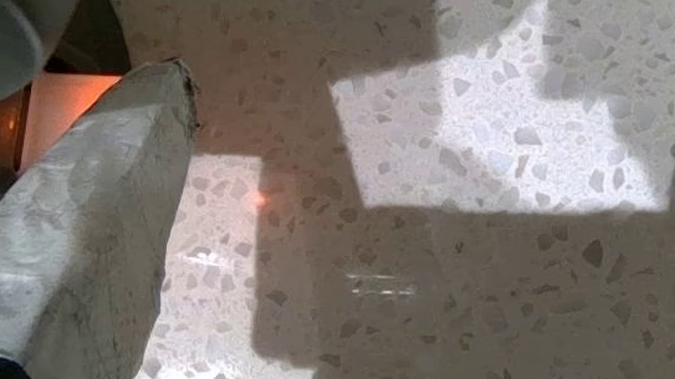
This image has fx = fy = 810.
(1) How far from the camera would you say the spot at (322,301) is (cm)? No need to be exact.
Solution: around 17 centimetres
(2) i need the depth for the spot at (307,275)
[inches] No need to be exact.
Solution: around 7 inches
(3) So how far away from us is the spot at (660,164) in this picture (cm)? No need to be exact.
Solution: around 16 centimetres
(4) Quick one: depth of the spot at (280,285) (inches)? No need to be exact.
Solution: around 7 inches
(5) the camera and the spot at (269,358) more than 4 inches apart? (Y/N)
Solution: Y
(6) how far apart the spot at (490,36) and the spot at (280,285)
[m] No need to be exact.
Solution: around 0.07 metres
